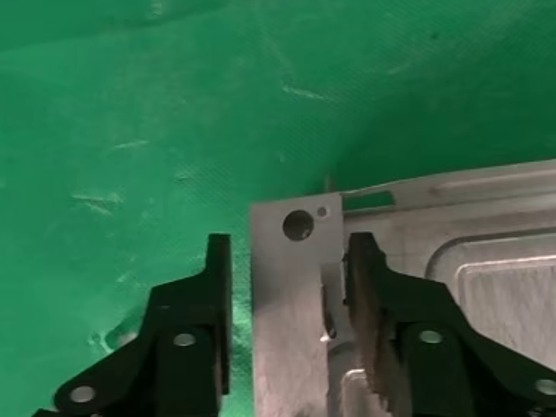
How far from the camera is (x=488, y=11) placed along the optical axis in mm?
216

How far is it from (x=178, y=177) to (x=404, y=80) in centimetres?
8.5

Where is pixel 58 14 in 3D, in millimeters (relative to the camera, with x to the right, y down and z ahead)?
(-93, -82, 272)

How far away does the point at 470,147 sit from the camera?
205mm

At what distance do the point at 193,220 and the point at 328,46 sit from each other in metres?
0.077

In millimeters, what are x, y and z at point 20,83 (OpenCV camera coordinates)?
(-109, -52, 268)

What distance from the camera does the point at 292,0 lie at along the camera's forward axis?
239 millimetres

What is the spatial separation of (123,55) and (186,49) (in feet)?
0.089

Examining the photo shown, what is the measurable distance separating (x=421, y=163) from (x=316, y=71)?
51 millimetres

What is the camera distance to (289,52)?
0.234 meters

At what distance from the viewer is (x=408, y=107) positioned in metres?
0.215

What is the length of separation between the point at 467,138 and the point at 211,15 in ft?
0.353

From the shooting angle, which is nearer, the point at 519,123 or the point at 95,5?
the point at 519,123

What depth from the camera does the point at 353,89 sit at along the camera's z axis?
0.730ft

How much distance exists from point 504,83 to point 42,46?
0.183m

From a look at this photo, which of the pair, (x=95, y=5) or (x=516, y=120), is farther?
(x=95, y=5)

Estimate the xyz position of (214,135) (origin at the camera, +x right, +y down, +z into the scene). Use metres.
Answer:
(-0.023, -0.026, 0.234)

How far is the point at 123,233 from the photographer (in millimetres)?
234

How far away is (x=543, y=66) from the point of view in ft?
0.677

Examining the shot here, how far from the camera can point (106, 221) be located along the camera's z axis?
23.7 centimetres
